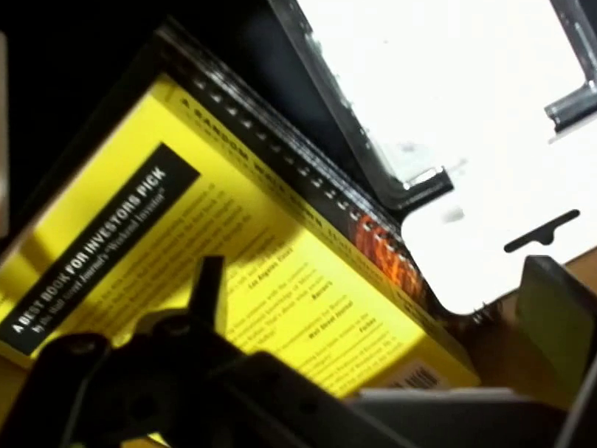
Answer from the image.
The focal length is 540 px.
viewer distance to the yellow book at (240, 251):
22.3 cm
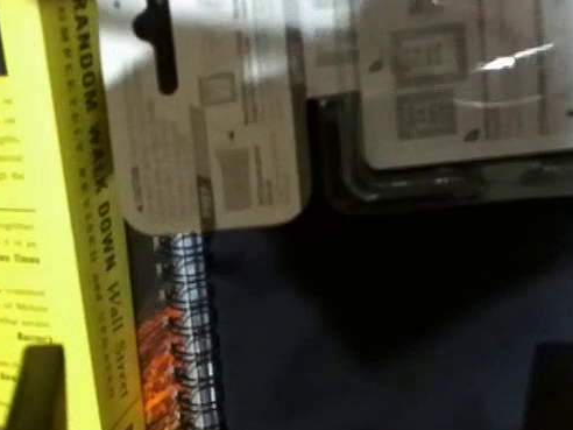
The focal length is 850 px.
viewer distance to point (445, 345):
24.8 cm
